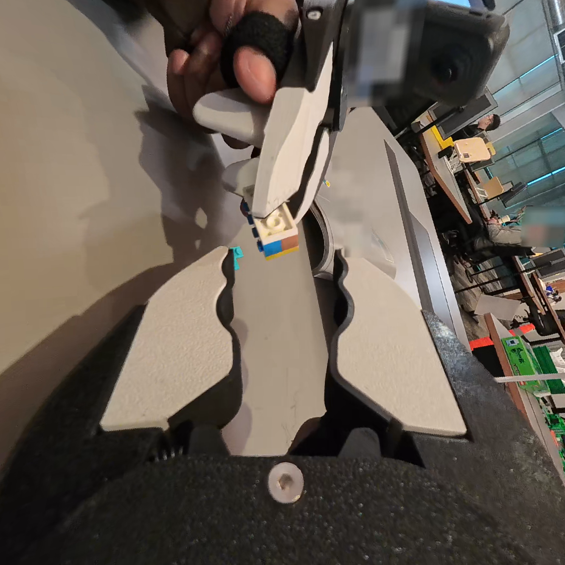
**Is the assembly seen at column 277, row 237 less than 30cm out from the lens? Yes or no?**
yes

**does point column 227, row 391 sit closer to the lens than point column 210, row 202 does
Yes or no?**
yes

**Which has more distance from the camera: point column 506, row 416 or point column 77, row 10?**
point column 77, row 10

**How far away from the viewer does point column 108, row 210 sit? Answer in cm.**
15.9cm

